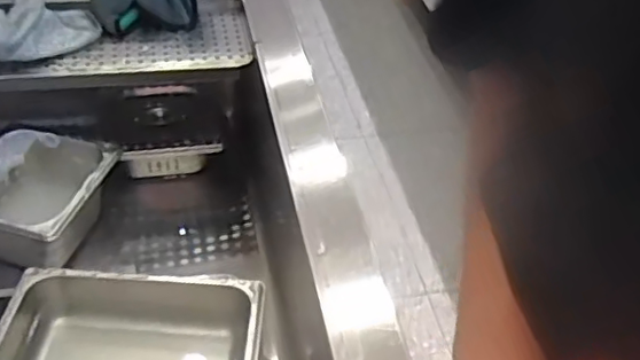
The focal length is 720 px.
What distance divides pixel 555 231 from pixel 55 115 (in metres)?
0.871

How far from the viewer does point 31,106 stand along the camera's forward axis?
96.0 centimetres

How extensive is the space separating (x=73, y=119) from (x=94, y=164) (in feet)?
0.627

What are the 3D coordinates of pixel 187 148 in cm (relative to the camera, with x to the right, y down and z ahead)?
(-17.1, -4.1, 92.1)

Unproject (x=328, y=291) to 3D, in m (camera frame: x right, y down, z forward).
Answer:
(0.033, 0.442, 2.857)

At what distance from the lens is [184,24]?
0.902 metres

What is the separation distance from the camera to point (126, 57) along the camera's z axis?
86.1cm

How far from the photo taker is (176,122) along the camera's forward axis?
0.966 metres

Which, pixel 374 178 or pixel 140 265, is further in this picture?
pixel 374 178

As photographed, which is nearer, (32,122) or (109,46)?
(109,46)

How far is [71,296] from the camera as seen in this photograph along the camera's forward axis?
2.418 feet

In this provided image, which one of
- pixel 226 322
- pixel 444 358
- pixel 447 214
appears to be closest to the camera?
pixel 226 322

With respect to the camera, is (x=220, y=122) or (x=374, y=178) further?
(x=374, y=178)

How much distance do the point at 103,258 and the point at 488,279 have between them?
1.967 ft

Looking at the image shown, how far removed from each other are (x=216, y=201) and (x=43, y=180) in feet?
0.743

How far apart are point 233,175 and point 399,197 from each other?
91.1 centimetres

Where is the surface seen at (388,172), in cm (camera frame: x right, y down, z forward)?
(17.8, -2.0, 189.2)

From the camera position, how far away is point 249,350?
69.0 centimetres

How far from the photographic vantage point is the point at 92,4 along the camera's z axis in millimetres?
907

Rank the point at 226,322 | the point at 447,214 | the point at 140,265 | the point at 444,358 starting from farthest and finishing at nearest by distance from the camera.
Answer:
the point at 447,214, the point at 444,358, the point at 140,265, the point at 226,322

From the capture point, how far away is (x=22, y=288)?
0.712 meters

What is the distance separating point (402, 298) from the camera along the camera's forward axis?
1.650 meters

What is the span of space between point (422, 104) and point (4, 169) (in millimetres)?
1603
